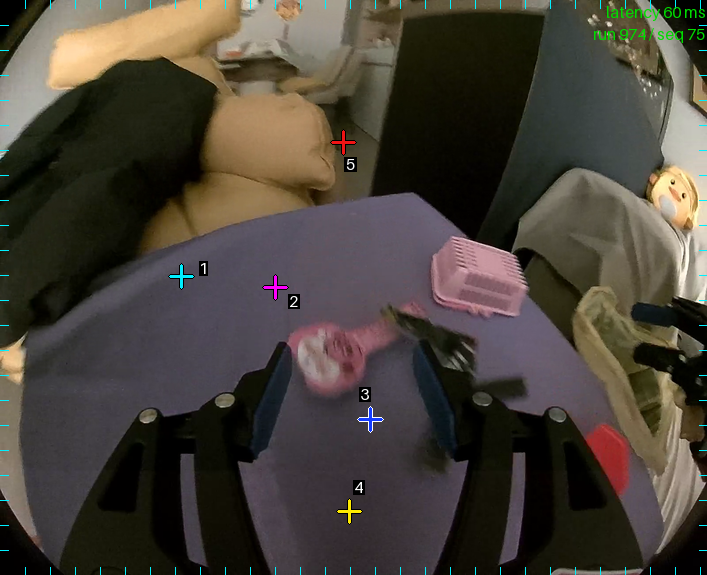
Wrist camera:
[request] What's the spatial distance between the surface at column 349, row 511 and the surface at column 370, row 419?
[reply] about 0.061 m
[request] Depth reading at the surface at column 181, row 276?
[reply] about 0.216 m
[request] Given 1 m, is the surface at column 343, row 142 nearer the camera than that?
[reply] no
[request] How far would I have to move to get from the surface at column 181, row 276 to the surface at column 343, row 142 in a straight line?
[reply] about 2.332 m
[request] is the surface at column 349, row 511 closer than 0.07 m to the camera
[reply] no
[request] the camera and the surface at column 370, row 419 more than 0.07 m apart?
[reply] yes
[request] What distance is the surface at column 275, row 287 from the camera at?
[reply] about 0.219 m
